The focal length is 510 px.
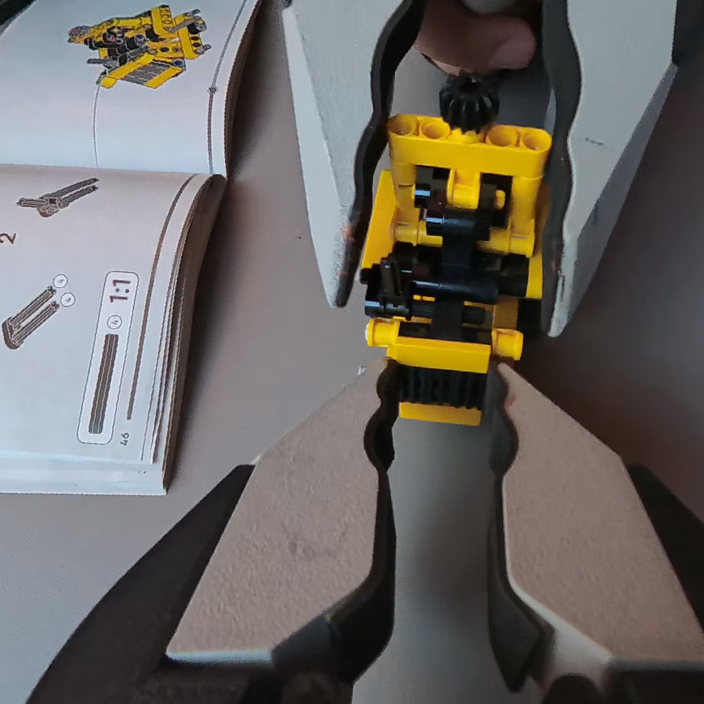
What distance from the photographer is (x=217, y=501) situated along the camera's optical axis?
89 millimetres

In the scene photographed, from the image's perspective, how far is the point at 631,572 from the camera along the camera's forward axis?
0.209 feet

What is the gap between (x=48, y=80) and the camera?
9.26 inches

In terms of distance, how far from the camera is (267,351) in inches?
7.14

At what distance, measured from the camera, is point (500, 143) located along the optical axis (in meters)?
0.125

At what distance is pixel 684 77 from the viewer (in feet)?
0.667

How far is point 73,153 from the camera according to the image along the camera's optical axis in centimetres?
22.7

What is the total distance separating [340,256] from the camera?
12.8cm

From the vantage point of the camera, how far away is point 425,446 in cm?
15.6

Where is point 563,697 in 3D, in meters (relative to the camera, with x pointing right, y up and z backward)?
(0.024, -0.040, -0.050)
